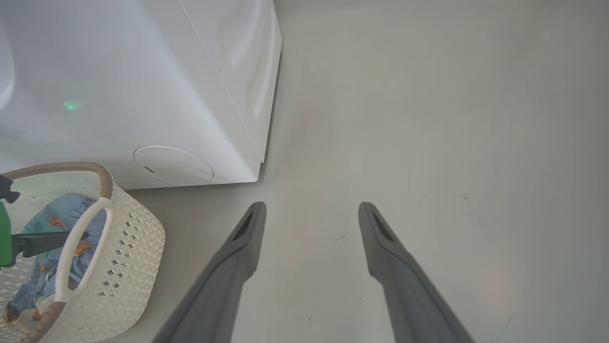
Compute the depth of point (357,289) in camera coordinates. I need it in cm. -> That's 28.9 cm.
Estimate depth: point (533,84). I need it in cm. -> I'd say 42.3 cm.
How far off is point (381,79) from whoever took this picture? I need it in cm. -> 50.0 cm.
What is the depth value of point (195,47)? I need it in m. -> About 0.239 m from the camera.
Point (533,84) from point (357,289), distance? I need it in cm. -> Roughly 50.0 cm.
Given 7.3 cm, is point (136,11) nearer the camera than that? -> no
